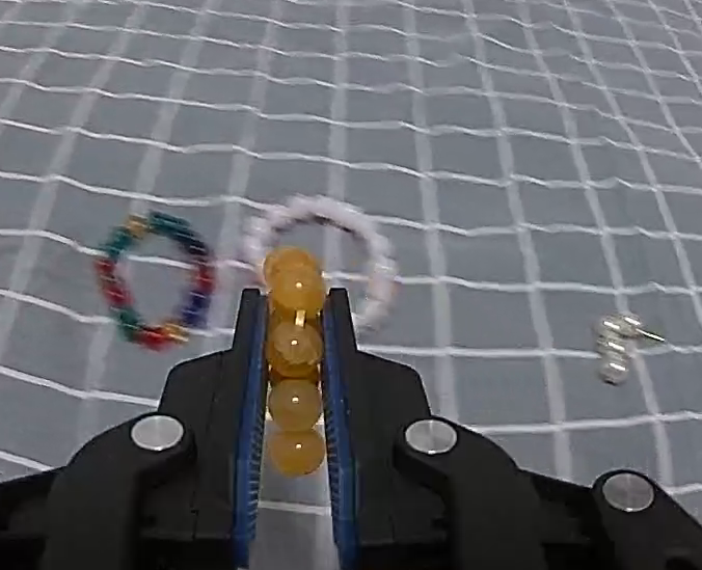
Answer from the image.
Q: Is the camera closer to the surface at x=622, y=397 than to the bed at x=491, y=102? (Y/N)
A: Y
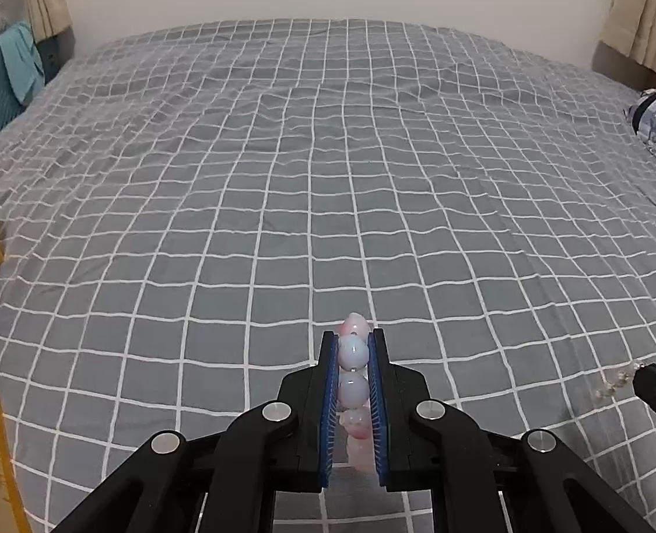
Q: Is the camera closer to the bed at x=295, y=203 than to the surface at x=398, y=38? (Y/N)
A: Y
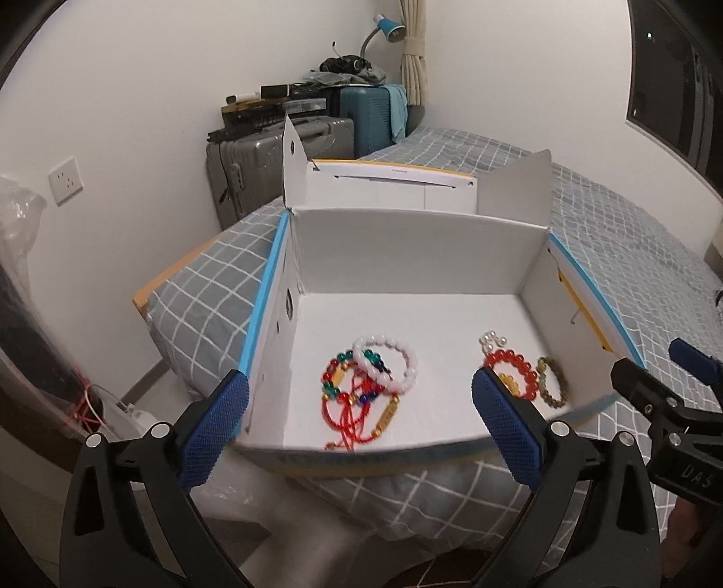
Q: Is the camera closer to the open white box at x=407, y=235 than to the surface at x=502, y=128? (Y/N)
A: Y
